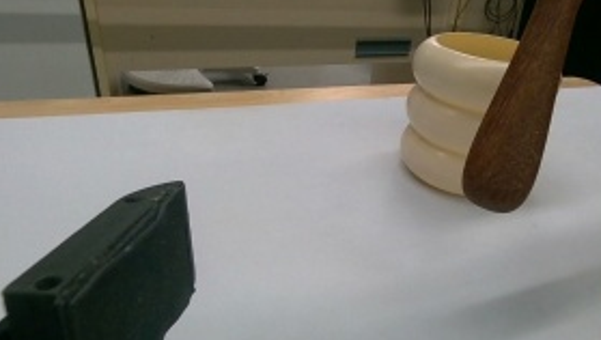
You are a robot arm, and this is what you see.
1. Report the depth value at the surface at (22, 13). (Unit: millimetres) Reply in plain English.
From the lens, the surface at (22, 13) is about 1244 millimetres away.
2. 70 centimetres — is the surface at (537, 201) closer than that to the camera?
Yes.
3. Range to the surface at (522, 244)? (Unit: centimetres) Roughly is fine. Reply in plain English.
Relative to the camera, the surface at (522, 244) sits at a depth of 28 centimetres.
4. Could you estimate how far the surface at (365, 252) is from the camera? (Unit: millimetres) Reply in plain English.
In this image, the depth of the surface at (365, 252) is roughly 268 millimetres.
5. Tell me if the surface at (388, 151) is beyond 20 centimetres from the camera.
Yes.
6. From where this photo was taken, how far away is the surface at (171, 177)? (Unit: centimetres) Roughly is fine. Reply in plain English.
In camera coordinates, the surface at (171, 177) has a depth of 33 centimetres.
